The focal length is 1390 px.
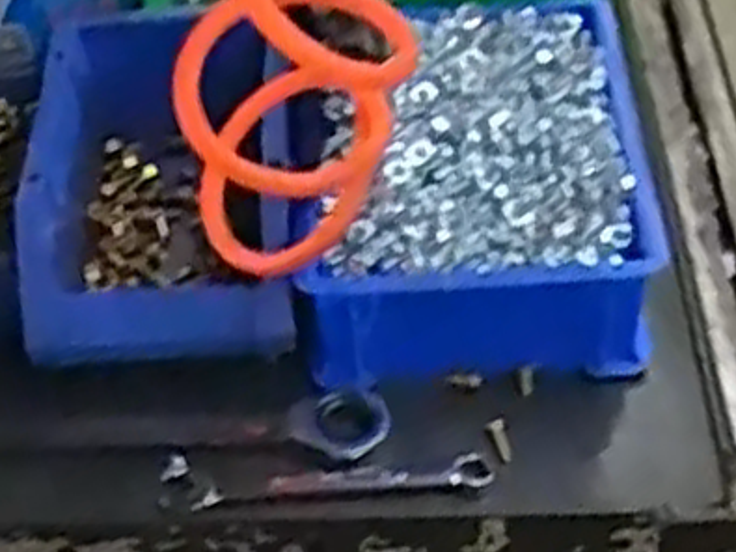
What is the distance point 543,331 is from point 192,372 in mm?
149

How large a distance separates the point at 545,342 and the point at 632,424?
48mm

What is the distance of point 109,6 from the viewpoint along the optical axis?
0.697 m

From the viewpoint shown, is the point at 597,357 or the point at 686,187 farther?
the point at 686,187

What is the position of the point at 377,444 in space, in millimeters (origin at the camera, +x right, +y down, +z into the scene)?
(4, 69, 565)

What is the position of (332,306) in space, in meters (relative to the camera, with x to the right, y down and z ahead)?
(-0.014, 0.012, 0.552)

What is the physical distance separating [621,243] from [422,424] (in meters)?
0.109

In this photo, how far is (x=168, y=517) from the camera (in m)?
0.540

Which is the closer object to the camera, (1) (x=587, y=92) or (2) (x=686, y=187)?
(1) (x=587, y=92)

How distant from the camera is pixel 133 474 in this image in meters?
0.559

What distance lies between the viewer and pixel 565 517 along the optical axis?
1.760ft

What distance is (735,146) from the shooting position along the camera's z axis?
0.719 metres

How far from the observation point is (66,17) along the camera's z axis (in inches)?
27.10

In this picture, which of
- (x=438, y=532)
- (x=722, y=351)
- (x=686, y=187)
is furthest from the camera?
(x=686, y=187)

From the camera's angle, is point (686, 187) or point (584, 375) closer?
point (584, 375)

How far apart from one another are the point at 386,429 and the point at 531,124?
146 mm

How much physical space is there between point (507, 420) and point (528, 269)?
6.7 cm

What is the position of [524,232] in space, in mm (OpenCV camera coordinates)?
(63, -18, 566)

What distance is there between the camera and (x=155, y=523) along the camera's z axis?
0.539m

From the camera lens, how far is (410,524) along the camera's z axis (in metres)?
0.541

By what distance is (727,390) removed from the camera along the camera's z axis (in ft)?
1.919

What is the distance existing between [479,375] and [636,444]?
0.071 metres

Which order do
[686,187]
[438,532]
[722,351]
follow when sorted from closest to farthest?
[438,532] < [722,351] < [686,187]
